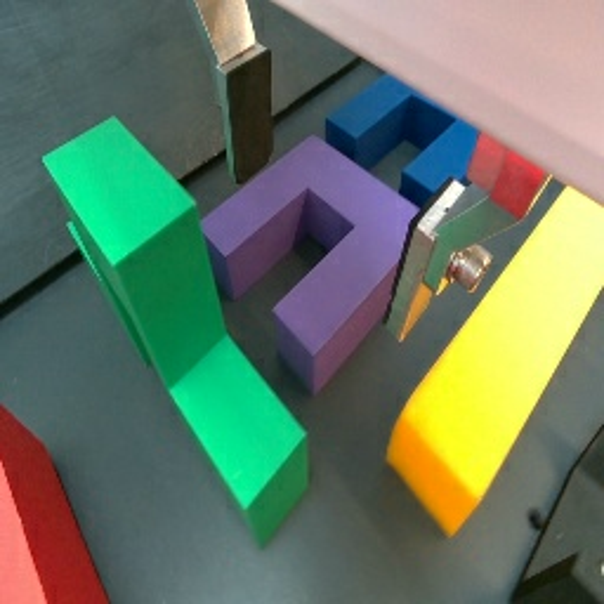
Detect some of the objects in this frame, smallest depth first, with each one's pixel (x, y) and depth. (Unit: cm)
red block: [517, 185], 9.1 cm
green block: [140, 232], 11.5 cm
red block: [43, 553], 12.2 cm
yellow block: [465, 416], 14.8 cm
purple U-shaped block: [317, 192], 23.0 cm
blue block: [388, 114], 27.2 cm

